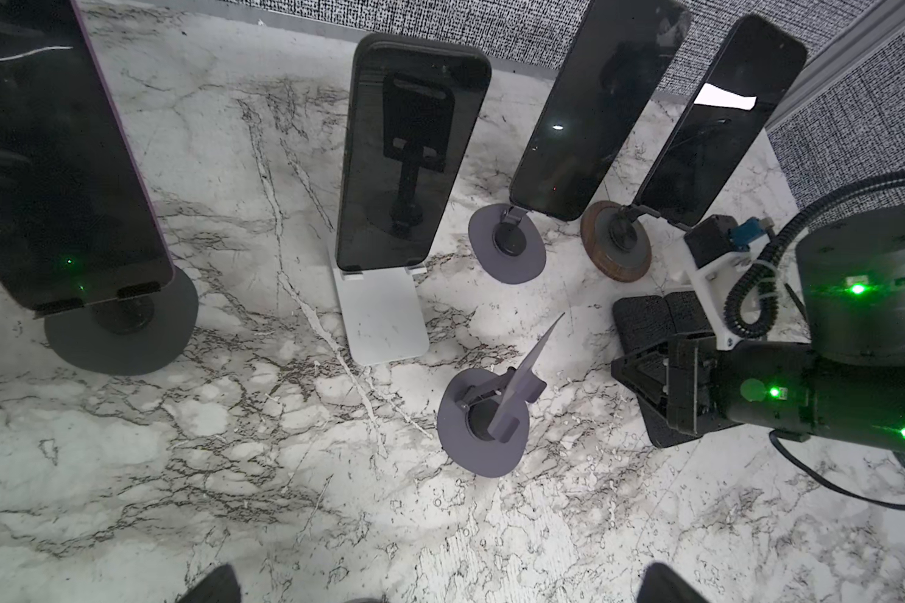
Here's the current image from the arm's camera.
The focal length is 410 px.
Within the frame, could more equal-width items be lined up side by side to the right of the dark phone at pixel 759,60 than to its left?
no

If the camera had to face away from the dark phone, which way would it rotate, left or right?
left

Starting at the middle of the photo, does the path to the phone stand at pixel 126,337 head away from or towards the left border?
towards

